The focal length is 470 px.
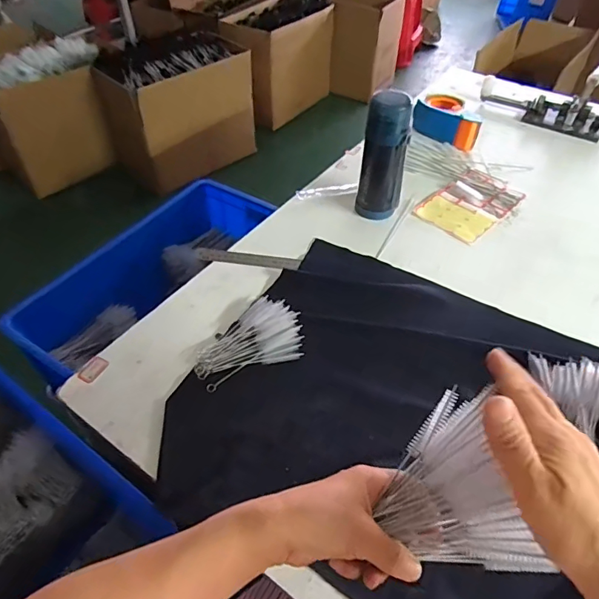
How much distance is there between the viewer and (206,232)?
1166mm

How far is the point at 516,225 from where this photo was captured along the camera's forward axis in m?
0.767

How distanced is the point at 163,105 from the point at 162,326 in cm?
108.0

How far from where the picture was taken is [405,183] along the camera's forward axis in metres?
0.820

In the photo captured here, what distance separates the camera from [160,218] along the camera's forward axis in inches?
41.98

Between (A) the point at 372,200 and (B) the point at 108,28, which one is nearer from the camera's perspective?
(A) the point at 372,200

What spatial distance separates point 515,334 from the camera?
24.50 inches

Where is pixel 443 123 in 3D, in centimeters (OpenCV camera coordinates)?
(27.9, -33.9, 90.5)

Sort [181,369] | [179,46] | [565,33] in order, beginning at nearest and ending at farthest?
[181,369]
[179,46]
[565,33]

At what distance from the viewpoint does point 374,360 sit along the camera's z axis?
0.659 m

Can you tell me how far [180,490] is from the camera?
482 mm

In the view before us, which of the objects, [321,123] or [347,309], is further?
[321,123]

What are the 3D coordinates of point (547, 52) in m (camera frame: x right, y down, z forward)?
(0.999, -0.994, 1.889)

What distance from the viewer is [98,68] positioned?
1.362 meters

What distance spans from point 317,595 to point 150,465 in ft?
0.687

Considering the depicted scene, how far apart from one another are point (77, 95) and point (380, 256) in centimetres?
129.6

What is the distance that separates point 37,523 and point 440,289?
728mm

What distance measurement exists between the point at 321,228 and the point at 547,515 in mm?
559

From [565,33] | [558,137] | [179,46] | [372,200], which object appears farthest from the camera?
[565,33]

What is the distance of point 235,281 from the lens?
67.5cm

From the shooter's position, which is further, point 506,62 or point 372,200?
point 506,62

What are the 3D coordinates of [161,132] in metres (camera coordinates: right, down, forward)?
(-0.442, -0.535, 1.498)

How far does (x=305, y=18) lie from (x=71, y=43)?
83.2 centimetres
